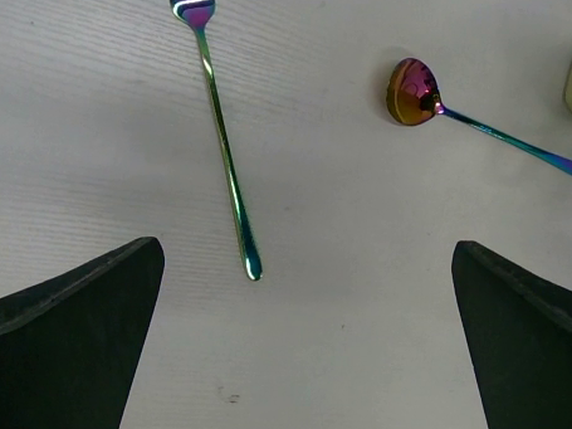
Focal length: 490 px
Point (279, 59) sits 0.281 metres from the camera.
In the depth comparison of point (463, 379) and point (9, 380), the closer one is point (9, 380).
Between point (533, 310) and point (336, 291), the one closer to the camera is point (533, 310).
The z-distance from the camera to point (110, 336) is 0.119 metres.
